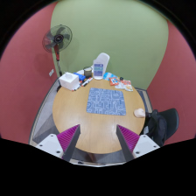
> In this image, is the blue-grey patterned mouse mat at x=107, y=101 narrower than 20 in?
Yes.
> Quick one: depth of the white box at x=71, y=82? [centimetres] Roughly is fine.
Close to 59 cm.
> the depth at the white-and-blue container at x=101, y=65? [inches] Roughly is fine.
The depth is 26 in.
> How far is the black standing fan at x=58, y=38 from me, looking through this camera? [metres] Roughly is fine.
0.64 m, roughly.
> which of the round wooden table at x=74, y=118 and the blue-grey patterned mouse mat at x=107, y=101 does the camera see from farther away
The blue-grey patterned mouse mat is the farther one.
